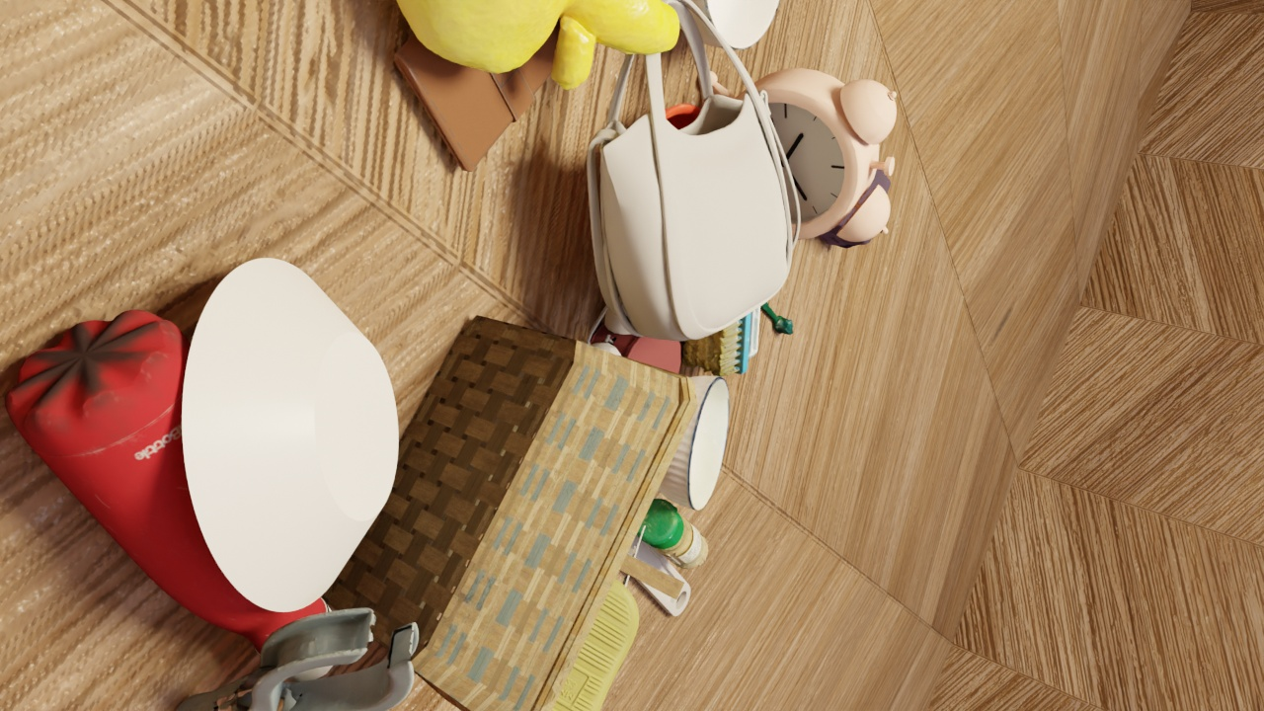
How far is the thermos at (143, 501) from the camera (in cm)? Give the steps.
Edge pixels: (75, 325), (260, 649)
Real span across the line of sight ≈ 18.5 cm
Span in pixels = √((260 − 75)² + (649 − 325)²) = 373 px
Focal length ≈ 910 px
Depth = focal length × real span ÷ span in pixels = 910 × 18.5 ÷ 373 = 45.1 cm
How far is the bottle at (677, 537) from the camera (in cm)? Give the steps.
Edge pixels: (646, 515), (707, 556)
Real span across the line of sight ≈ 6.8 cm
Span in pixels = √((707 − 646)² + (556 − 515)²) = 73 px
Depth = focal length × real span ÷ span in pixels = 910 × 6.8 ÷ 73 = 84.8 cm
